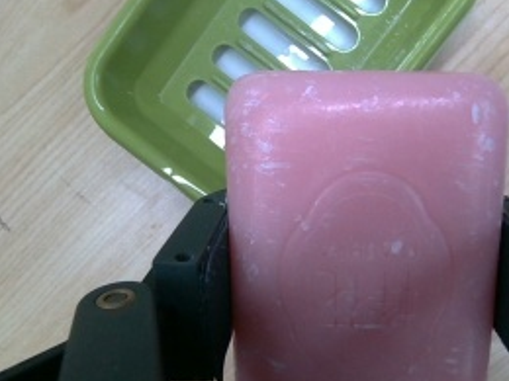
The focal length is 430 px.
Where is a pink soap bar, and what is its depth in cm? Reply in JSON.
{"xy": [367, 151], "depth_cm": 7.6}
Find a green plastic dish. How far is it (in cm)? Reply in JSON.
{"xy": [196, 28], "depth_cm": 16.7}
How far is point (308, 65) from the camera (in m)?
0.173
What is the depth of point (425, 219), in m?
0.078
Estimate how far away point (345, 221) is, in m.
0.079
